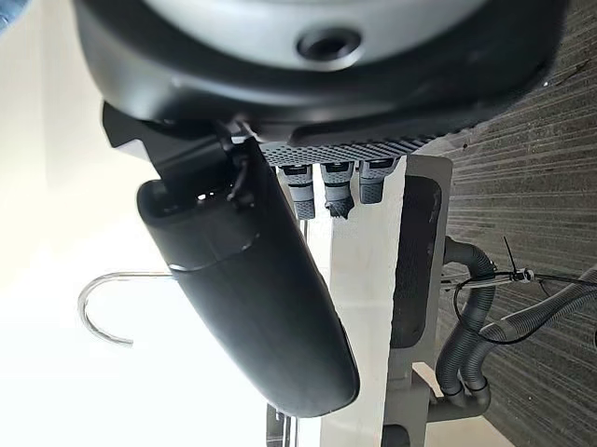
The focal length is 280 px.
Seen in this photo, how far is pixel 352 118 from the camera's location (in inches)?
2.21

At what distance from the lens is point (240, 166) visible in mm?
60

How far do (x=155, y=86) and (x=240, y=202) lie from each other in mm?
25

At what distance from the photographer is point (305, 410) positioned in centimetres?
9.6

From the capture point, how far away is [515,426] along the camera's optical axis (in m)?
0.85

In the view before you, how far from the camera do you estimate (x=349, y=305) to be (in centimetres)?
24.3

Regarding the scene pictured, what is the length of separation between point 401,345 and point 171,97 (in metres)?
0.41

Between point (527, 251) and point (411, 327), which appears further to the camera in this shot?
point (527, 251)

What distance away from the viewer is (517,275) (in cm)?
46.9

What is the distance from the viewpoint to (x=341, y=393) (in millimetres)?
98

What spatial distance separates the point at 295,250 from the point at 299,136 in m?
0.03

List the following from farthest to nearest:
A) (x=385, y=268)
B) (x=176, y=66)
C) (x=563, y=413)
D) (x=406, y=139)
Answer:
(x=563, y=413), (x=385, y=268), (x=406, y=139), (x=176, y=66)

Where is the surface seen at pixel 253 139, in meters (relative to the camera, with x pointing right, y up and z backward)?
(-0.009, 0.021, -0.063)

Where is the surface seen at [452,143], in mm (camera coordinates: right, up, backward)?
(649, 374, -1166)

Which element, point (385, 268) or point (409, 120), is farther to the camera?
point (385, 268)

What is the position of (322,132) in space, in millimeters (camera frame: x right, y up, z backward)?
(6, 22, -61)

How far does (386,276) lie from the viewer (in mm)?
241

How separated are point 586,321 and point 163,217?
973 millimetres

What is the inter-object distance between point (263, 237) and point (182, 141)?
2.6 cm

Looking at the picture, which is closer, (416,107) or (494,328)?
(416,107)

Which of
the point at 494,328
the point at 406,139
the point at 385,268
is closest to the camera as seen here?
the point at 406,139

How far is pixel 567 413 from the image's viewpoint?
0.71 m

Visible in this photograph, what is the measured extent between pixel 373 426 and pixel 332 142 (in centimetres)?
28.6
